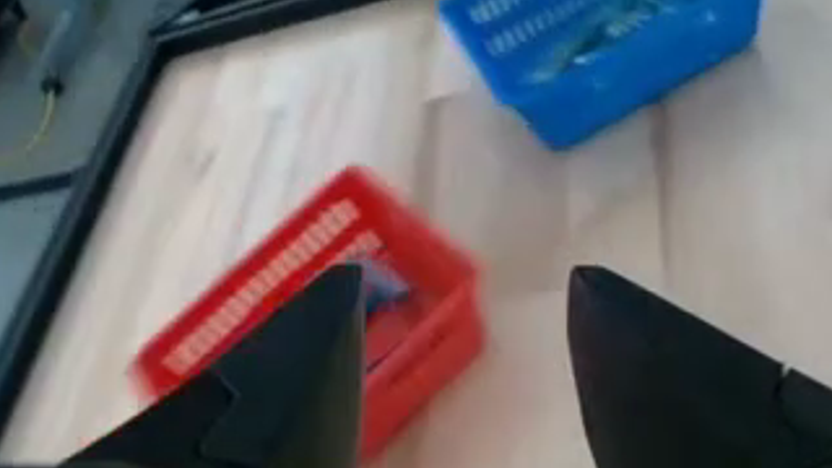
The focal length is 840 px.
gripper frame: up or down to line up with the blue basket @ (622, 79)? down
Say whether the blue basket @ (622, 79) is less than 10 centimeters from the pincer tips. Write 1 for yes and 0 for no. 0
